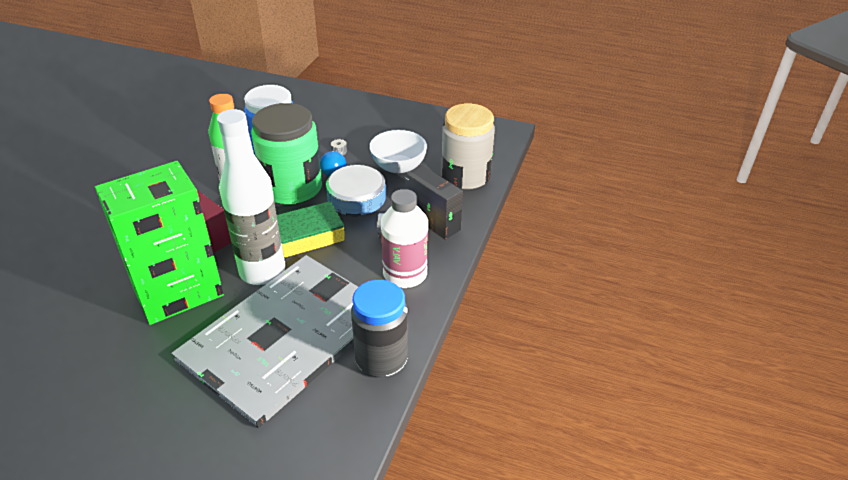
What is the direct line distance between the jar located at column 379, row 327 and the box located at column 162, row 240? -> 26.9 cm
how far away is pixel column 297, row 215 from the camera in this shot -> 95.4 cm
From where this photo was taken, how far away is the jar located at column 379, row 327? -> 73.0 cm
